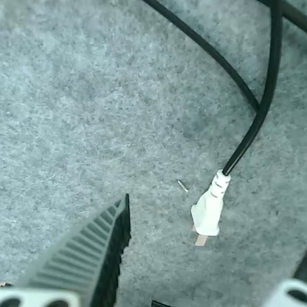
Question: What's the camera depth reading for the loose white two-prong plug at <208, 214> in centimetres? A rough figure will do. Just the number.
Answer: 17

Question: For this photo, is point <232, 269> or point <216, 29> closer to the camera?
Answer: point <216, 29>

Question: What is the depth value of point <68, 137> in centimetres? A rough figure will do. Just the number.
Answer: 16

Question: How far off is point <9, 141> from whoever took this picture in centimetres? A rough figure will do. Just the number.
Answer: 17

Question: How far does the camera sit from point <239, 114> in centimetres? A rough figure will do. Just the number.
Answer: 16

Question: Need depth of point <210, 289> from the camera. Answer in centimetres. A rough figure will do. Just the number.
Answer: 24

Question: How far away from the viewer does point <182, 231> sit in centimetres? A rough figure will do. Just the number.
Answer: 20

